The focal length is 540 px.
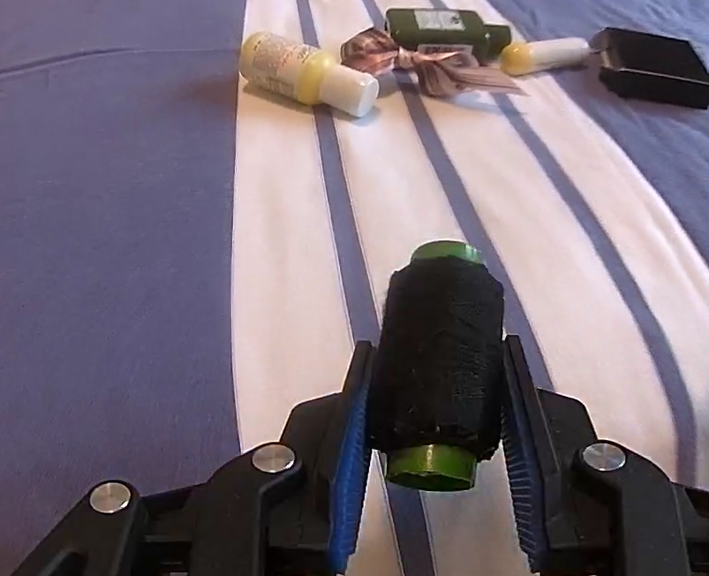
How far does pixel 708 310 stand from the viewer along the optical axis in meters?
0.192

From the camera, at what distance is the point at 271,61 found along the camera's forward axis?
0.908 ft

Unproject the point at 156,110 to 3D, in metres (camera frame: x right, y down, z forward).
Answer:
(-0.117, -0.097, 0.287)

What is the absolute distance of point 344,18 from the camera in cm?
37.1

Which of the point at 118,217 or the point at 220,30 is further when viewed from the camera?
the point at 220,30

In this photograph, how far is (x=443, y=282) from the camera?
4.46 inches

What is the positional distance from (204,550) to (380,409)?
0.046m

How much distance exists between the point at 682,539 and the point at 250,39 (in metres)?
0.303

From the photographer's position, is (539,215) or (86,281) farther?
(539,215)

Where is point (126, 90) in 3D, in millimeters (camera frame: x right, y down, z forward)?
(-146, -116, 303)

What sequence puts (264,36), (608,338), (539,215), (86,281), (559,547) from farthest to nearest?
(264,36) → (539,215) → (86,281) → (608,338) → (559,547)

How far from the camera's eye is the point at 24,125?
28.1 centimetres

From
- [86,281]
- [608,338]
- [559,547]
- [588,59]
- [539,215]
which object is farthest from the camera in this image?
[588,59]

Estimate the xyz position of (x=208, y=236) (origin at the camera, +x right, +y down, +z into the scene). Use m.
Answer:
(-0.062, -0.021, 0.224)

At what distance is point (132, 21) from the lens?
372 millimetres

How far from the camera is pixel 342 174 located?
0.251 m

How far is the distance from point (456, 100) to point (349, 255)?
0.137m

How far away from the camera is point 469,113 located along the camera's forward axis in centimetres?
28.6

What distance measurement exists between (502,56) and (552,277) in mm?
183

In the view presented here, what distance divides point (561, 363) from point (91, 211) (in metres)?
0.212

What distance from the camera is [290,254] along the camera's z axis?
217 mm

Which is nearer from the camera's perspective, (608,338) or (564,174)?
(608,338)

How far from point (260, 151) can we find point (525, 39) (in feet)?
0.724
